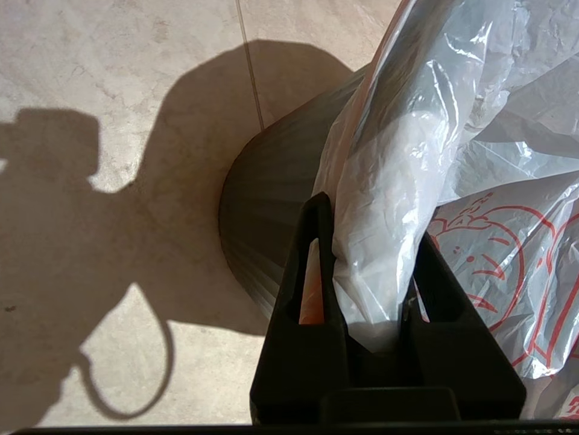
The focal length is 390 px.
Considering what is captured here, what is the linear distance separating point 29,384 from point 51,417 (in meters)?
0.04

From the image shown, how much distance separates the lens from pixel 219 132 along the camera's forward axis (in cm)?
36.7

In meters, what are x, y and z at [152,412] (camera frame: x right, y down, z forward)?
(-0.125, 0.179, 0.368)

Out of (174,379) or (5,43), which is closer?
(5,43)

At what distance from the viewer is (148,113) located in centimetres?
34.2

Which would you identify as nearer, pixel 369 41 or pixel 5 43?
pixel 5 43

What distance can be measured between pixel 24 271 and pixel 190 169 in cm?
15.0

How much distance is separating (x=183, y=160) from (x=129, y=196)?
5.4 cm

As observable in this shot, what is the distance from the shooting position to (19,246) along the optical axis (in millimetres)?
317

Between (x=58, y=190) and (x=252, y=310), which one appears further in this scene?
(x=252, y=310)

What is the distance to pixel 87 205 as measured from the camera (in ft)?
1.09

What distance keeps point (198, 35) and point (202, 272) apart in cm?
21.1

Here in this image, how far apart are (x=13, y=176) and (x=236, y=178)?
0.538 feet

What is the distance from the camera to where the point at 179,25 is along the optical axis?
0.35 m

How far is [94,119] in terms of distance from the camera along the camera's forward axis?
0.33m

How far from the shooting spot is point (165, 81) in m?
0.34

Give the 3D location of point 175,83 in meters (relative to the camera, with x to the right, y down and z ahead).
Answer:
(-0.097, -0.116, 0.349)

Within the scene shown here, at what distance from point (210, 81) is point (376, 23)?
0.646 feet

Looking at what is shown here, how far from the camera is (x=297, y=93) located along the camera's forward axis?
0.39 m

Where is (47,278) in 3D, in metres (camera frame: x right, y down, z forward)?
(-0.192, 0.049, 0.326)

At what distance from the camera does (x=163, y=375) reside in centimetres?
36.8
